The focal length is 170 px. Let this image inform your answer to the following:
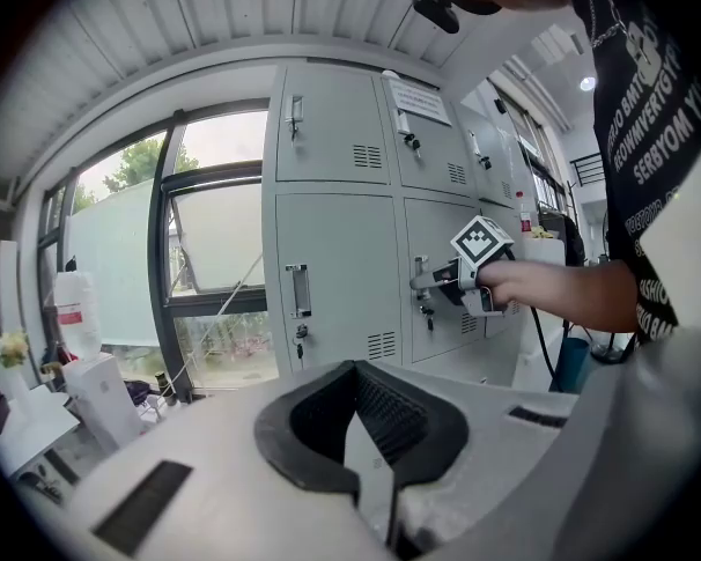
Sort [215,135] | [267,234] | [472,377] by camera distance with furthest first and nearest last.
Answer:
[215,135]
[472,377]
[267,234]

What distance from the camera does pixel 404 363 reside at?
0.41 metres

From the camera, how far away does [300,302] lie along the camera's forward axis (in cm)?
34.3

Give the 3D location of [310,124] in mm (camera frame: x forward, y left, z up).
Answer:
(326, 96, 372)

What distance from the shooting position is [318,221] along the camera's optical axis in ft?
1.13

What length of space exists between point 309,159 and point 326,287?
0.938ft

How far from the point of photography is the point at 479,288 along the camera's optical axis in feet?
0.87

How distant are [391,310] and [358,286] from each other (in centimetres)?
10.0

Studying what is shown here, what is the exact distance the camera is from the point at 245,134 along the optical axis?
938 mm

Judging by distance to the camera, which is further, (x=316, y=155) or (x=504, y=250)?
(x=316, y=155)

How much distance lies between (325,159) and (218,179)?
3.346 feet

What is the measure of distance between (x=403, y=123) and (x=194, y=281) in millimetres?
1413

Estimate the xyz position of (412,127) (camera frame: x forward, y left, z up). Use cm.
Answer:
(38.9, -17.8, 44.0)

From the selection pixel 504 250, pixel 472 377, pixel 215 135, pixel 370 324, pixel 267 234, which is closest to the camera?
pixel 504 250

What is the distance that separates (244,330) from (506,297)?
1.34 m

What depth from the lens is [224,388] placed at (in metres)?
1.02

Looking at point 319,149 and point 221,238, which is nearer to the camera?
point 319,149

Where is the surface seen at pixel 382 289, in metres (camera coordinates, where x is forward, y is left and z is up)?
(0.386, -0.071, -0.021)

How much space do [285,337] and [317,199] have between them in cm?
29.4

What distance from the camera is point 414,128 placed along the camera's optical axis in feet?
1.28

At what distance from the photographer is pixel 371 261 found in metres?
0.38

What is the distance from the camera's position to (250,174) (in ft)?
3.06

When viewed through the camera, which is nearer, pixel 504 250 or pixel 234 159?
pixel 504 250
